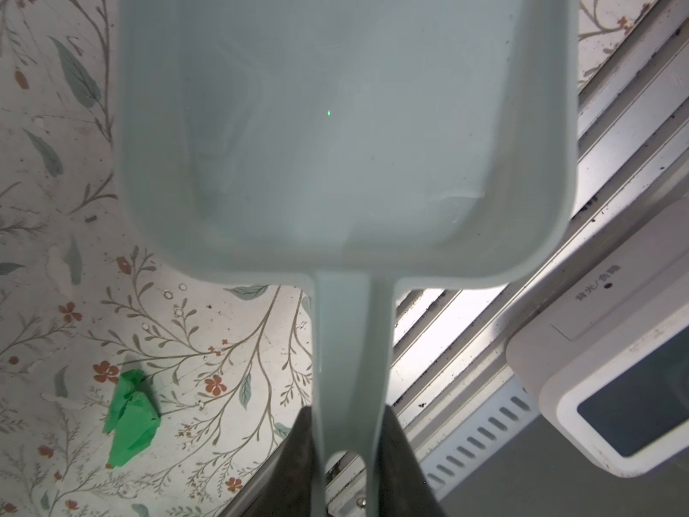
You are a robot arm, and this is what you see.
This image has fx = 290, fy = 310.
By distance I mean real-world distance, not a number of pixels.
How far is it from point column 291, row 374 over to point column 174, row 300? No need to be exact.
0.09 meters.
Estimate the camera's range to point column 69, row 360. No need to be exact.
0.21 meters.
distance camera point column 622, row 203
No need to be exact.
0.16 meters.
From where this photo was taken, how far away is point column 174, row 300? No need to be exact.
0.19 meters.
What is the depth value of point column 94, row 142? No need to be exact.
0.16 meters.
